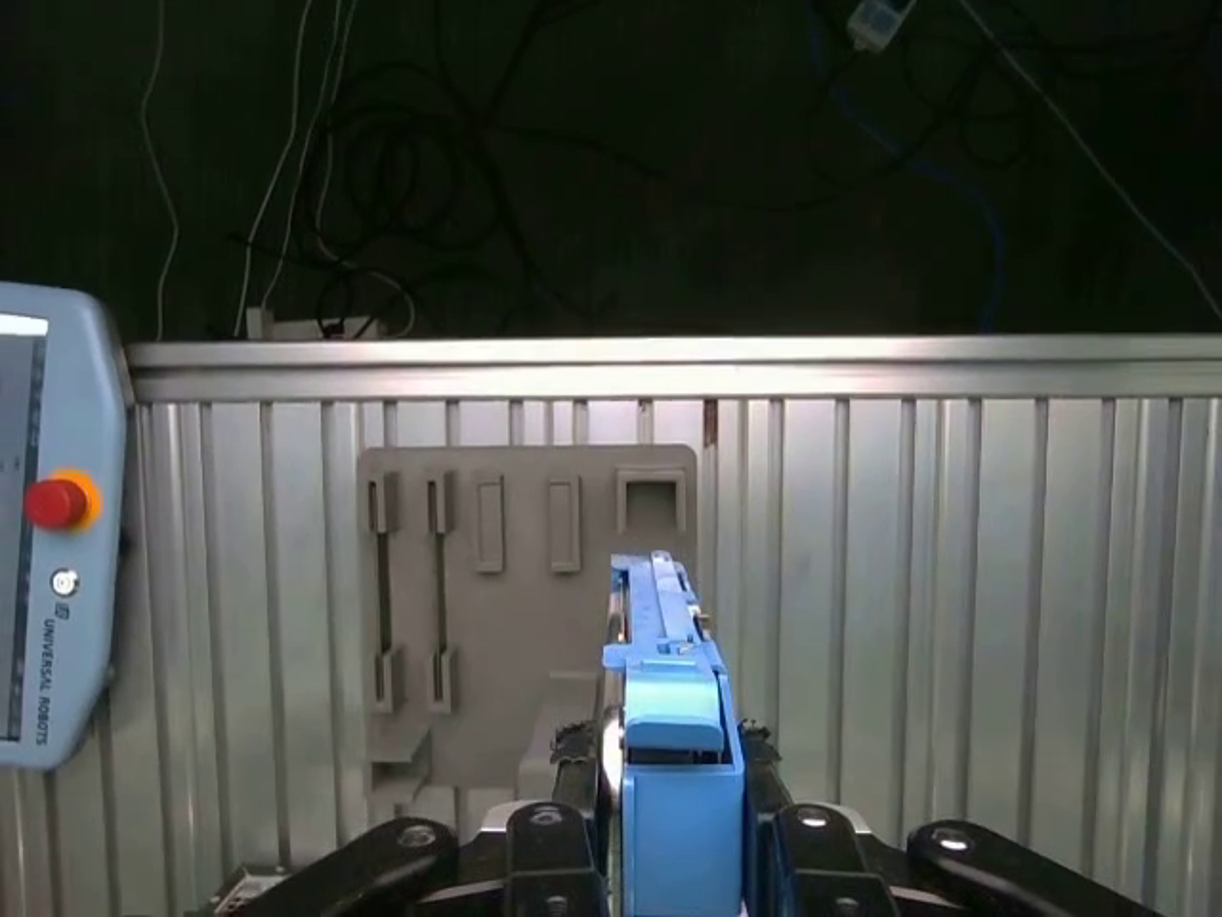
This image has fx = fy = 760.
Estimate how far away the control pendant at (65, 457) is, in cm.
46.3
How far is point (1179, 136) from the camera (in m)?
1.216
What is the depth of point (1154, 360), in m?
0.446
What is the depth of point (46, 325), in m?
0.439
